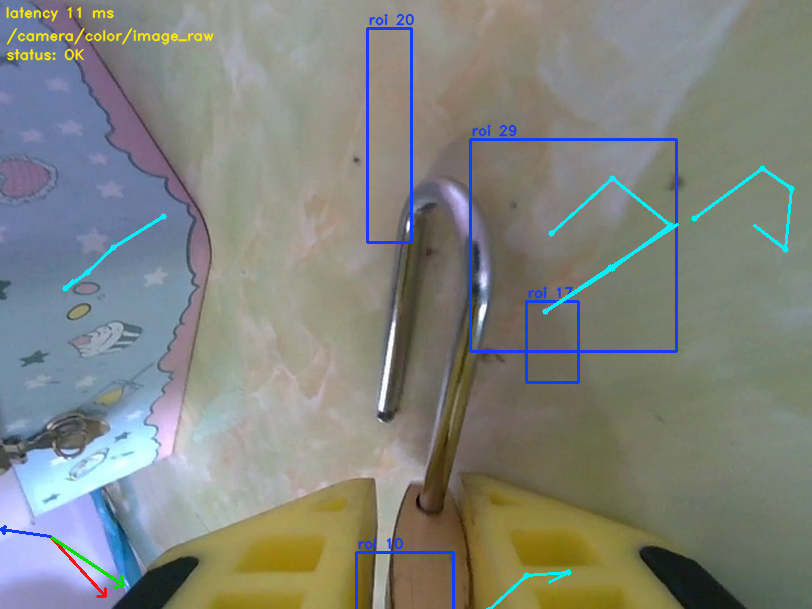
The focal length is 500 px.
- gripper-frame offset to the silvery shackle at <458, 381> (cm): 0.6 to the right; 3.0 up; 0.6 back
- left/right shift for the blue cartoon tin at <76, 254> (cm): 8.2 to the left
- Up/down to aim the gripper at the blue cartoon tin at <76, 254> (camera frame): up
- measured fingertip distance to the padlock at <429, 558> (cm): 1.7
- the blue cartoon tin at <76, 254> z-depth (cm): 11.8
